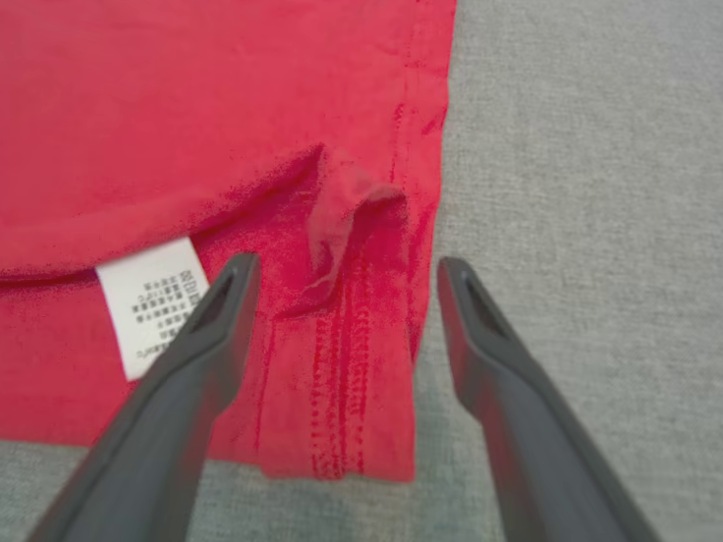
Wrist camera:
How much more depth does the point at x=587, y=143 have than the point at x=170, y=469 (centimetres)? Roughly is fine. Answer in a sentence.
It's 11cm deeper.

Does the gap between the lens and the point at x=722, y=327 exceed 30cm? Return a boolean.
false

Which is nearest the camera out of the point at x=220, y=213 and the point at x=442, y=450? Answer in a sentence.
That's the point at x=442, y=450.

